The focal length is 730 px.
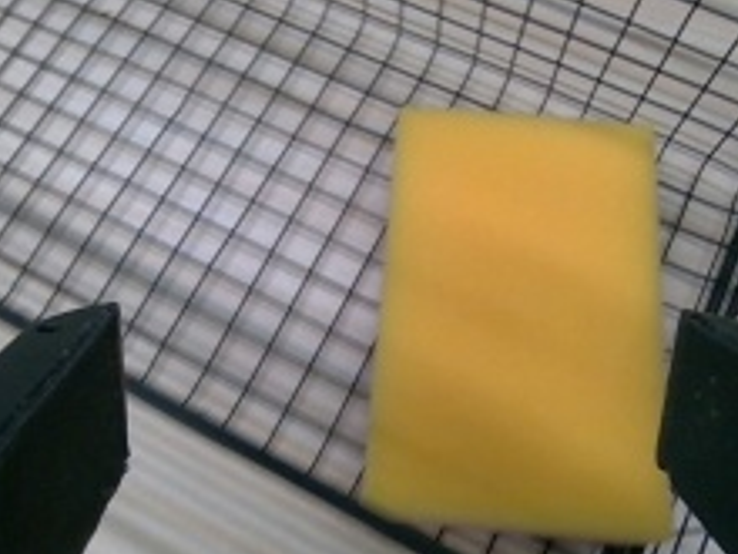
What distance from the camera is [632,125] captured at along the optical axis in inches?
7.89

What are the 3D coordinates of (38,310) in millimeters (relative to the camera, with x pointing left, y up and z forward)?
(99, -10, 213)

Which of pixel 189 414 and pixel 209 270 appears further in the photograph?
pixel 209 270

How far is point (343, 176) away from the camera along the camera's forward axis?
0.23 m

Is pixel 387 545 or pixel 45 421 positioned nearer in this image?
pixel 45 421

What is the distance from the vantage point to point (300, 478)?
7.54 inches

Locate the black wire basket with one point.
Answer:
[115,105]

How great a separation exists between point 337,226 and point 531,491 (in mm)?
97

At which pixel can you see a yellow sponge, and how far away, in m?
(518, 327), 0.179 m

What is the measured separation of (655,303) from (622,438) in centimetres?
3.5

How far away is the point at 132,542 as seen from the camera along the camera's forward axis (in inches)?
7.51

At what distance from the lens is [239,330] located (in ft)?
0.69

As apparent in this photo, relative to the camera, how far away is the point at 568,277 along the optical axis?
18.4 cm

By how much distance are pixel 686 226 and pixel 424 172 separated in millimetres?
88

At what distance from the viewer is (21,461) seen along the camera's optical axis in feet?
0.21

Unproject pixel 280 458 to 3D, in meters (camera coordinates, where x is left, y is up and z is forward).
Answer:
(0.025, -0.050, 0.199)

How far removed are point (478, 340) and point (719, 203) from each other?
0.10 meters

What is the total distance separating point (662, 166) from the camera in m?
0.23

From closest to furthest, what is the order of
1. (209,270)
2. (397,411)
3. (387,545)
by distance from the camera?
1. (397,411)
2. (387,545)
3. (209,270)
